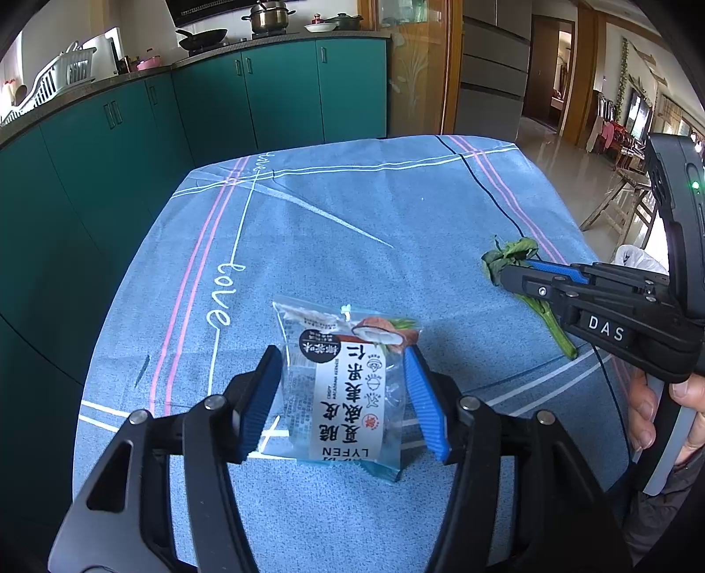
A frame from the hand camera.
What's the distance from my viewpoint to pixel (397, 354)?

0.121 metres

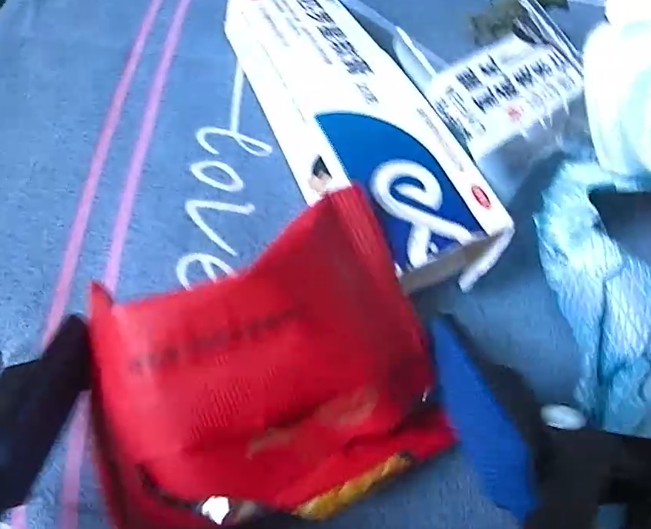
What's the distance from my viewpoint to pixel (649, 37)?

0.111 metres

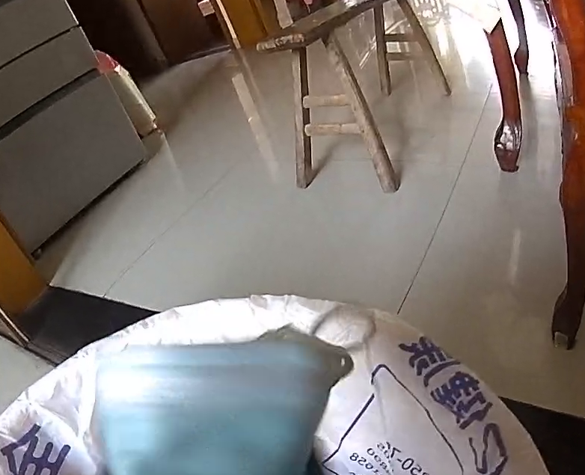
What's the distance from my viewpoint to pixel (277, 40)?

1.017 metres

